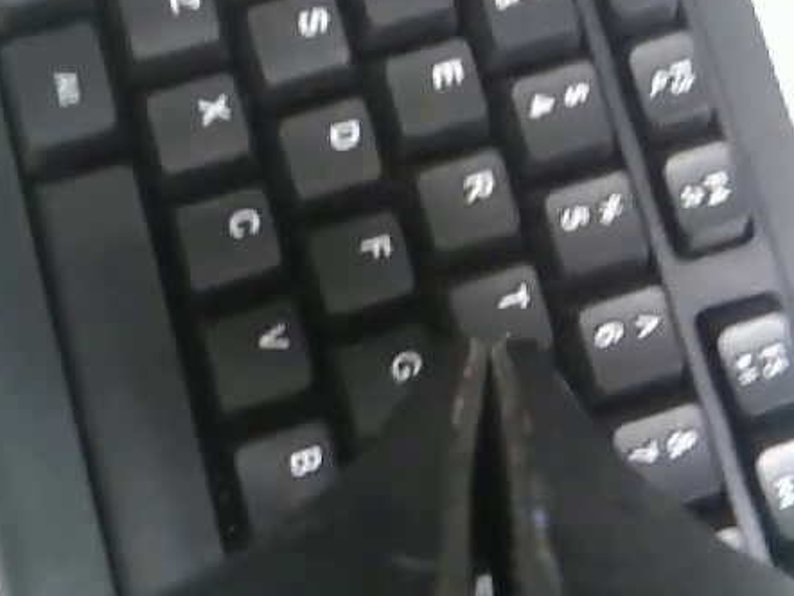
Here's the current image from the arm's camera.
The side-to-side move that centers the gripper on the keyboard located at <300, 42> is 0.030 m to the left.
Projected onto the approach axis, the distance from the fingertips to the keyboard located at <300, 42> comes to 0.044 m.
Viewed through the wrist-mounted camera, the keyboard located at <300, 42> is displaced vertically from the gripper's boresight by 0.047 m up.
